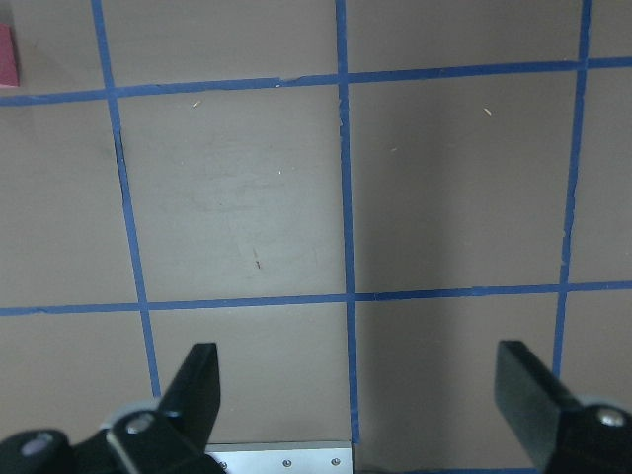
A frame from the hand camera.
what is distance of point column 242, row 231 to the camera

0.512m.

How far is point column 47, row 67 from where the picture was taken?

0.470m.

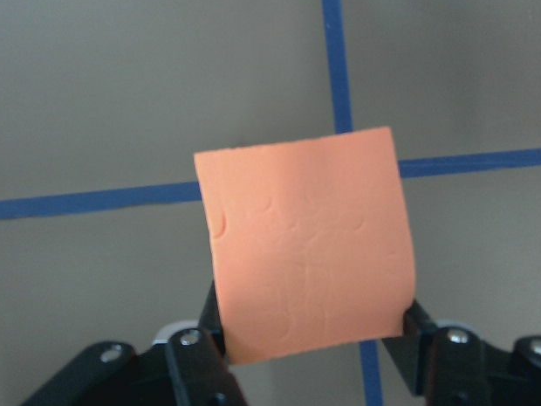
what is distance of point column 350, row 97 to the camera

0.213m.

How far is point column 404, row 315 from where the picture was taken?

0.129m.

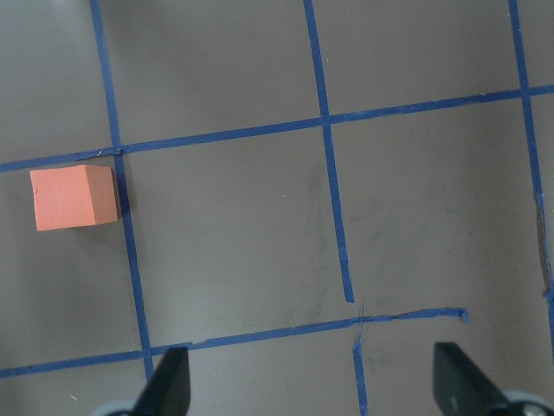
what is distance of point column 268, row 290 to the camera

0.468m.

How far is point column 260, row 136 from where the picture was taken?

0.461m.

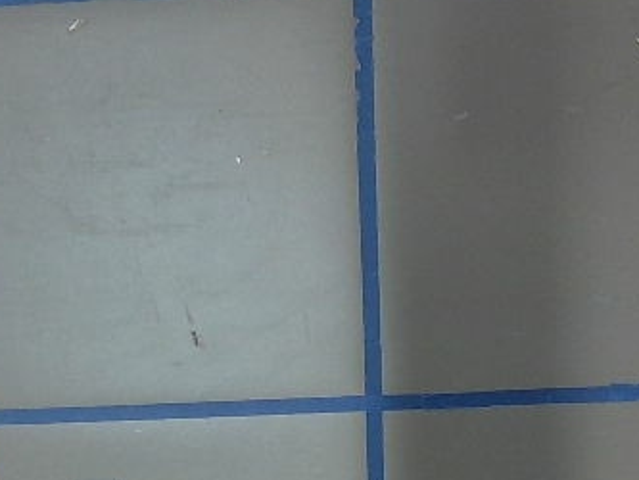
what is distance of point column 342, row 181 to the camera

0.497m.

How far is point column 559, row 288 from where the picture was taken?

0.508m.

